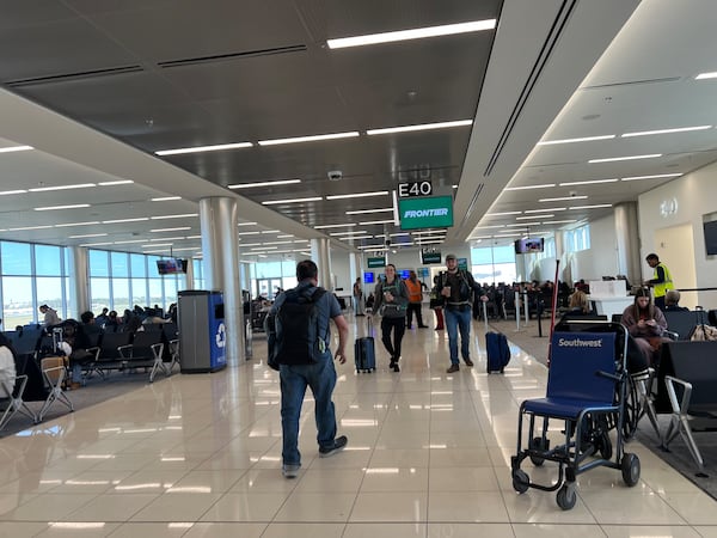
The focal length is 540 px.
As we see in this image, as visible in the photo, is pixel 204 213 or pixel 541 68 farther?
pixel 204 213

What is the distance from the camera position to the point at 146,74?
4996mm

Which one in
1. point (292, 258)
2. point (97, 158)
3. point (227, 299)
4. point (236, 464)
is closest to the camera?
point (236, 464)

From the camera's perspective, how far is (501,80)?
5492 millimetres

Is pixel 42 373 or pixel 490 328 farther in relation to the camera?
pixel 490 328

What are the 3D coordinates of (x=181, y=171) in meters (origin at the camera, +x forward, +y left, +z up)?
(8.58, 2.84, 1.56)

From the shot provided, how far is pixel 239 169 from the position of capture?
29.1ft

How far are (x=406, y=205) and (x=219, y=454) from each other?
21.9 feet

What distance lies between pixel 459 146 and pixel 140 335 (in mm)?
6359

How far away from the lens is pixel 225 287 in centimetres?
1055

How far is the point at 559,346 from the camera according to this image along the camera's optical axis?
367 cm

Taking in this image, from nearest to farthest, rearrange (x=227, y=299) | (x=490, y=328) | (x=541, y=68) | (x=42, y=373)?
(x=541, y=68) → (x=42, y=373) → (x=227, y=299) → (x=490, y=328)

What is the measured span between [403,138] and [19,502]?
607 cm

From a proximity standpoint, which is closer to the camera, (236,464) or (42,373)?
(236,464)

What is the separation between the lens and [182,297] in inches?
384

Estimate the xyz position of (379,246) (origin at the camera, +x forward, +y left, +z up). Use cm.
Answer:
(2961, -115, 122)

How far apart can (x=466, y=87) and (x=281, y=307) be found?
11.1 ft

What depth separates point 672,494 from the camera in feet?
10.4

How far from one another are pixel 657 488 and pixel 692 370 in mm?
1089

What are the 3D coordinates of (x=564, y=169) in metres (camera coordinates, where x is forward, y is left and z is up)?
(11.97, -4.60, 2.23)

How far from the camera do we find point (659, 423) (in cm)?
474

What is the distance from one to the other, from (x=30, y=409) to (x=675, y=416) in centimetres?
735

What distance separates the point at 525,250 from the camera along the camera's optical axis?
2386cm
